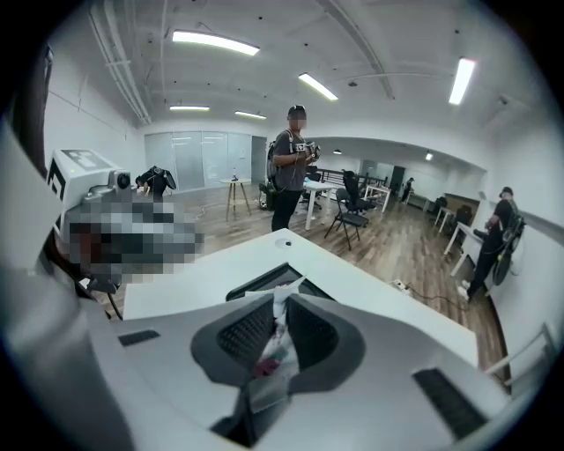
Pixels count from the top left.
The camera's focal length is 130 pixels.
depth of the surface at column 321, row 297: 20.7 cm.
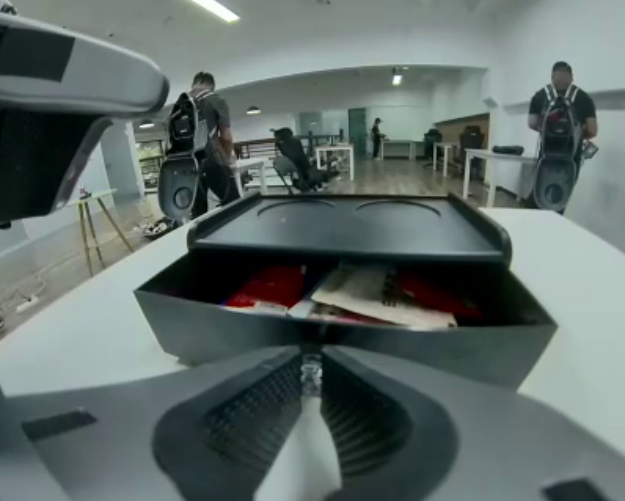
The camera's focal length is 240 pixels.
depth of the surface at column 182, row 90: 408.1 cm.
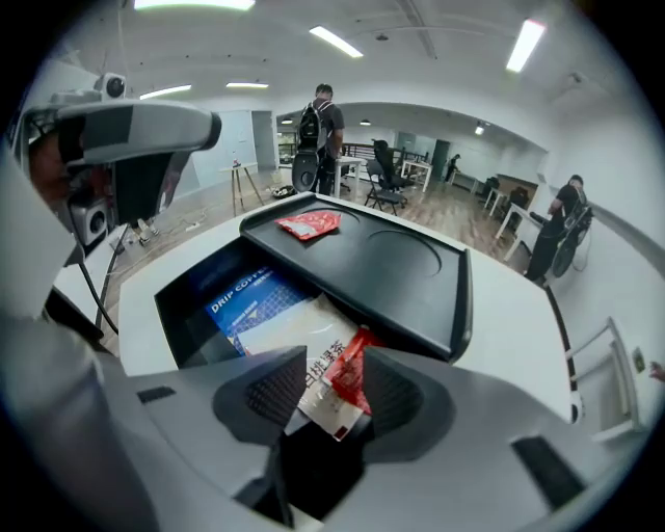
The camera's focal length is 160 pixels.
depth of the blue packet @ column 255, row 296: 16.4 cm.
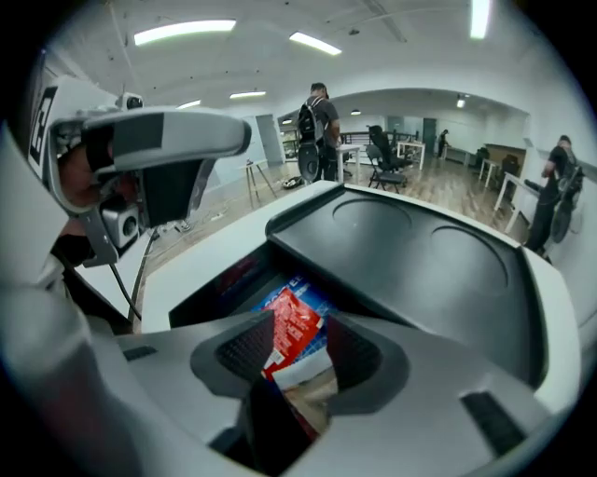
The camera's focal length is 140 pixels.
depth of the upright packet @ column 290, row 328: 11.0 cm.
